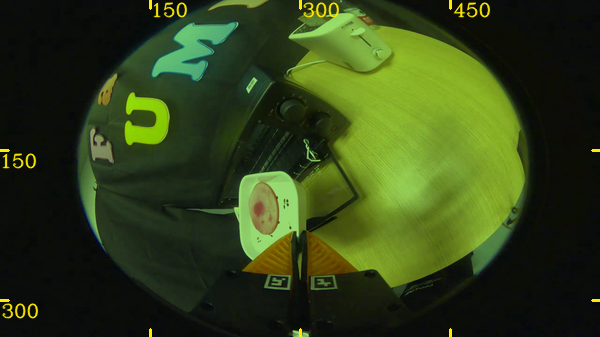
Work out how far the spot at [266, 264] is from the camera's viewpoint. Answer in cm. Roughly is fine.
roughly 8 cm
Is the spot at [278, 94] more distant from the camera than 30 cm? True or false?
false
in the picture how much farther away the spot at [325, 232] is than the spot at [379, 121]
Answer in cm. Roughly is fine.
roughly 5 cm
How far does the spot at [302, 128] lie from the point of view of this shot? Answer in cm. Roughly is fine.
roughly 24 cm
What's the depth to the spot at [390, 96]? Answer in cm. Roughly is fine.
roughly 23 cm
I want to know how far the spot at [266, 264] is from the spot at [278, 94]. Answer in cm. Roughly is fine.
roughly 21 cm
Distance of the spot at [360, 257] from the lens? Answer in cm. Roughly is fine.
roughly 22 cm
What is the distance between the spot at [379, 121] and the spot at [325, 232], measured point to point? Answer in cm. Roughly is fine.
roughly 28 cm
